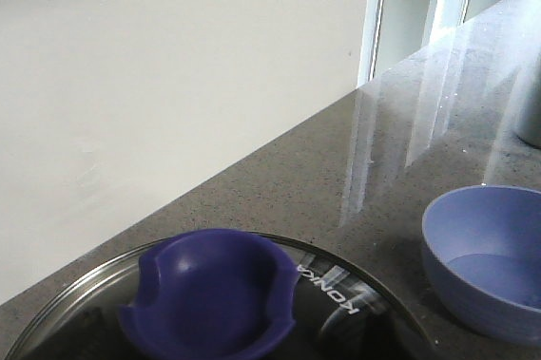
Left or right of the claw is the bowl at pixel (489, 257)?
right
Align with the lid at pixel (341, 304): left or right?
right
Please estimate how far the bowl at pixel (489, 257) lies ahead of the gripper tips along its pointing axis. I need it in cm. No need to be exact. Digits only.
27
Going 16 centimeters along the direction the fingers point: short of the lid at pixel (341, 304) still?
No
